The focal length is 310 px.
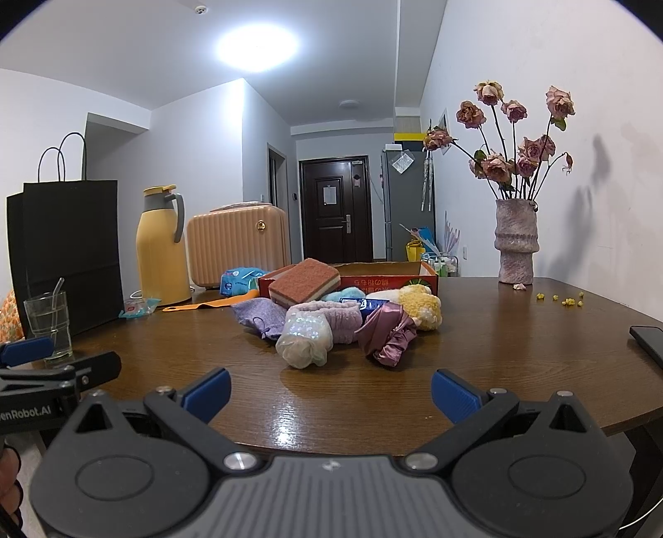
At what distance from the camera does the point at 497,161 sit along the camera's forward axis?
0.590 m

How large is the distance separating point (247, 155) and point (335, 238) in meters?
2.375

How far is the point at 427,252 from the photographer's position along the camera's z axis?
280.7 centimetres

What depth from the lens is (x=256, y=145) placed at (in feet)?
10.573

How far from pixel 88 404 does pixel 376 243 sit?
16.882 feet

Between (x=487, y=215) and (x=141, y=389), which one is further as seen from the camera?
(x=487, y=215)

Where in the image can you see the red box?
(385, 277)

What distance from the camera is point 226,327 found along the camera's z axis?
20.45 inches

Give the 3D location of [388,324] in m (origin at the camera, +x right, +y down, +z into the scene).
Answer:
(0.060, 0.028, 0.326)

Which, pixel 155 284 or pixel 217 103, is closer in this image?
pixel 155 284

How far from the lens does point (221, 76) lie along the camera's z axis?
2.563 m

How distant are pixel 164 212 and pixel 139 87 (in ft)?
10.366

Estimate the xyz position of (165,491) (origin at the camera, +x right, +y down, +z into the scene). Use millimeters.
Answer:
(-30, 35, 41)

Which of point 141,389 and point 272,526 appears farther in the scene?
point 141,389

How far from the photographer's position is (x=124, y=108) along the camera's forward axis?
2.470 m

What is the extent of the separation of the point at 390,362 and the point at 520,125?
1.191 meters

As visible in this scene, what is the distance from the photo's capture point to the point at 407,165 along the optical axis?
309.3 cm

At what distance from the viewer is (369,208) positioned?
194.75 inches
